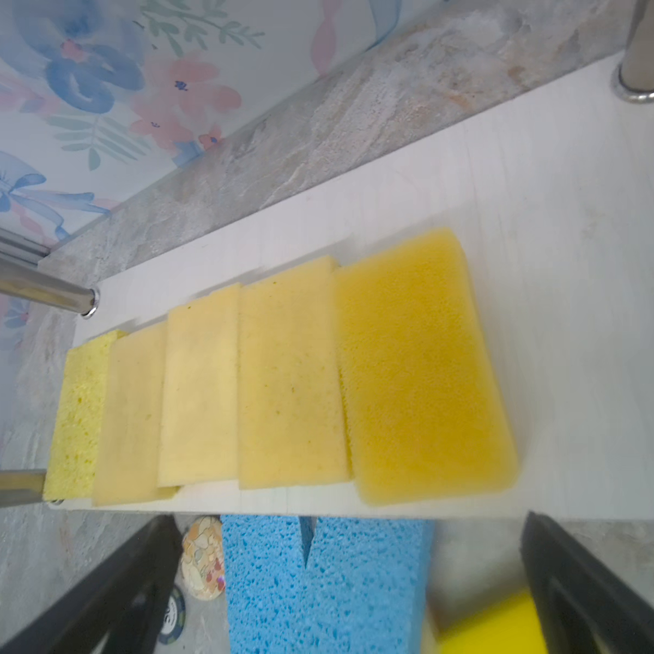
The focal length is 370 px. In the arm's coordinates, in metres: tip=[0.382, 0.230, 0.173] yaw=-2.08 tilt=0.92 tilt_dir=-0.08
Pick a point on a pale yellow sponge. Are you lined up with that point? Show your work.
Pale yellow sponge: pixel (427, 425)
Going straight down, the gripper lands at: (442, 504)
Error right in the picture ≈ 0.003 m
Error up in the picture ≈ 0.031 m
Picture right, in the arm's axes = (cos(yaw), sin(yaw)) = (cos(-2.08), sin(-2.08)) = (-0.487, -0.873)
Picture up, in the arm's axes = (-sin(yaw), cos(yaw)) = (0.873, -0.487)
Move = error right * picture right + error up * picture up = 0.003 * (-0.487, -0.873) + 0.031 * (0.873, -0.487) = (0.026, -0.018) m
Target = tip + move = (0.382, 0.230) + (0.026, -0.018) = (0.408, 0.212) m
Length of the move = sqrt(0.026^2 + (-0.018)^2) = 0.032 m
Lined up (within 0.02 m)? 0.032 >= 0.02, so no
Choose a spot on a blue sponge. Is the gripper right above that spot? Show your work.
Blue sponge: pixel (343, 598)
Going straight down, the gripper lands at: (442, 504)
Error right in the picture ≈ -0.072 m
Error up in the picture ≈ -0.051 m
Picture right, in the arm's axes = (cos(yaw), sin(yaw)) = (cos(-2.08), sin(-2.08)) = (-0.487, -0.873)
Picture up, in the arm's axes = (-sin(yaw), cos(yaw)) = (0.873, -0.487)
Move = error right * picture right + error up * picture up = -0.072 * (-0.487, -0.873) + (-0.051) * (0.873, -0.487) = (-0.009, 0.088) m
Target = tip + move = (0.382, 0.230) + (-0.009, 0.088) = (0.373, 0.318) m
Length of the move = sqrt((-0.009)^2 + 0.088^2) = 0.088 m
Lined up (within 0.02 m)? 0.088 >= 0.02, so no
